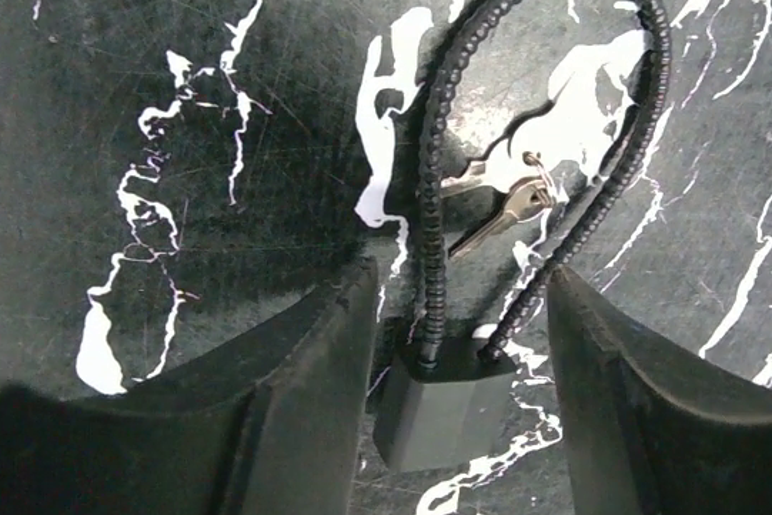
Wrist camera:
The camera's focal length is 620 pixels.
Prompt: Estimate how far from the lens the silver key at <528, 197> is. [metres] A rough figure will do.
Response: Approx. 0.16 m.

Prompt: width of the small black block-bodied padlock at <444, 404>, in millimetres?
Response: Approx. 35 mm.

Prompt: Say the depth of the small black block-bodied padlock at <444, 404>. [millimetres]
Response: Approx. 161 mm.

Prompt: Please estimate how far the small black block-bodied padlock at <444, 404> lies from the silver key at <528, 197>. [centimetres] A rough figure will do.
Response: Approx. 6 cm.

